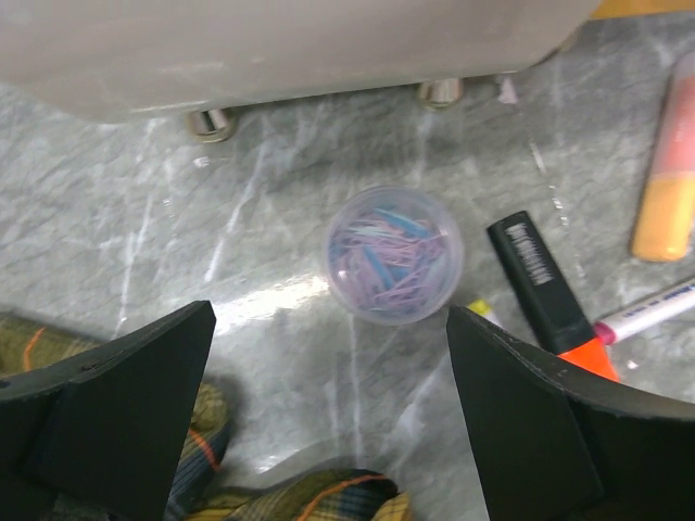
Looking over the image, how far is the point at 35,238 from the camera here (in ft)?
0.764

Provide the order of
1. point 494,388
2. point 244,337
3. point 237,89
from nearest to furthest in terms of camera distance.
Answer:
point 494,388 → point 237,89 → point 244,337

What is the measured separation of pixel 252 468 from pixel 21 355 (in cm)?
12.9

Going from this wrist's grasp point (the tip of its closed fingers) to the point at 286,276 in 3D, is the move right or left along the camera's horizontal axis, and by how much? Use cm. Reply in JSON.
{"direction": "left", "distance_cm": 2.6}

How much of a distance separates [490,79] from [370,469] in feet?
0.732

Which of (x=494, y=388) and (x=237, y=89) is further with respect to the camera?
(x=237, y=89)

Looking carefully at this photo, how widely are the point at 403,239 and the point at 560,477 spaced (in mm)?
165

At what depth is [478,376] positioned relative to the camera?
11.6 centimetres

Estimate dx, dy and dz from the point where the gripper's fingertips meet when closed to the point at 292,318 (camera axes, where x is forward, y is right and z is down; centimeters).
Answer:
(7.7, -2.2, 1.2)

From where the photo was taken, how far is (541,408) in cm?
7.9

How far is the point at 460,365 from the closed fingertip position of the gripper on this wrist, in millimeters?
47

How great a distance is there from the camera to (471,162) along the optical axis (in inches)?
9.26

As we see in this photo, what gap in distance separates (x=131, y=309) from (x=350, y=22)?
18.7cm

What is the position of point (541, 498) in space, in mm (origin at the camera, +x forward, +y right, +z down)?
(79, 37, 44)

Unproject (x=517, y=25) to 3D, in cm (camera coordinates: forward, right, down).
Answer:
(12.2, 5.0, -6.9)

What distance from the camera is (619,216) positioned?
0.758 ft

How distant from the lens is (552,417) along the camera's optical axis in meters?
0.075

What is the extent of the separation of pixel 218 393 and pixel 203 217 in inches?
3.72

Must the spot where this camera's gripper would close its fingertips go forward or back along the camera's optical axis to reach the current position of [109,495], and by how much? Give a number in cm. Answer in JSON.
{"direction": "back", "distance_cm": 6.3}

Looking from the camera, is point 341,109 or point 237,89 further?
point 341,109

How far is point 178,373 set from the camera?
12.0 cm

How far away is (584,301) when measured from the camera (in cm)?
22.6

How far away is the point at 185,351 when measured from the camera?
0.125 meters

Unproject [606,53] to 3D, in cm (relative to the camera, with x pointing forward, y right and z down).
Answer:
(24.2, 15.0, -12.1)

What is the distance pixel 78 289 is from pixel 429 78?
20.8 cm

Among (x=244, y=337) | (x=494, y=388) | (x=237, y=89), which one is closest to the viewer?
(x=494, y=388)
